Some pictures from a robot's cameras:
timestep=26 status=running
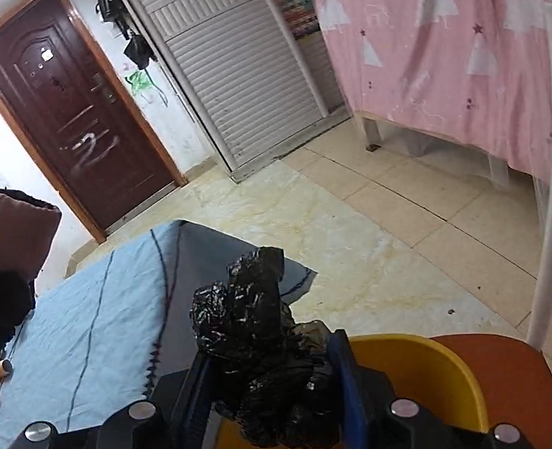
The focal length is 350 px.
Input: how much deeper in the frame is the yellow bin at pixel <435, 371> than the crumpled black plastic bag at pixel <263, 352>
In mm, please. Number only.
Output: 149
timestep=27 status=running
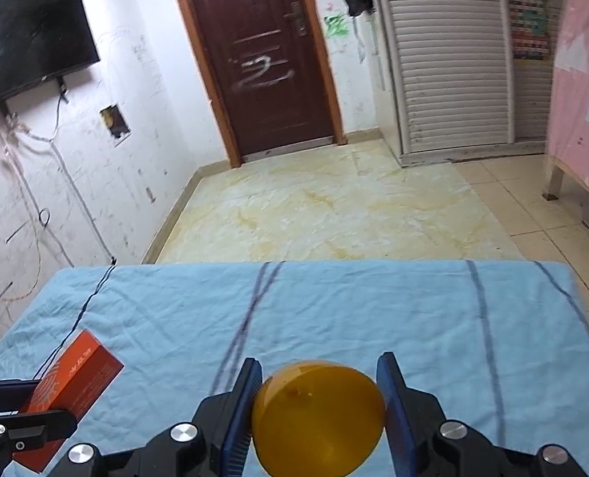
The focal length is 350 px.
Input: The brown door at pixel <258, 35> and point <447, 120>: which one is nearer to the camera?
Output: point <447, 120>
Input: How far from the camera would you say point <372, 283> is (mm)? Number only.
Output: 251
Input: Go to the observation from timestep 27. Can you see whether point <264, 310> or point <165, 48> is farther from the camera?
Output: point <165, 48>
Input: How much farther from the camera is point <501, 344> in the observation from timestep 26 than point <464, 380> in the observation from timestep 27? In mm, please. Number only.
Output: 240
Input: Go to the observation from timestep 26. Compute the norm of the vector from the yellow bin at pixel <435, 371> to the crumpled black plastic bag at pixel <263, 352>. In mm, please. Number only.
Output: 218
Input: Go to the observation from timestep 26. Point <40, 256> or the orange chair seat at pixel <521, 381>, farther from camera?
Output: orange chair seat at pixel <521, 381>
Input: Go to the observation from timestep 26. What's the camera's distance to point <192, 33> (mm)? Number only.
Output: 1817
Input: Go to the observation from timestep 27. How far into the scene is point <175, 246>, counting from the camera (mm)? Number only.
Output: 1948
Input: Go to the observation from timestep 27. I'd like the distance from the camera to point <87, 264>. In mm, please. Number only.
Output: 1313
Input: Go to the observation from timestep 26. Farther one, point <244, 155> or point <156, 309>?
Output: point <244, 155>
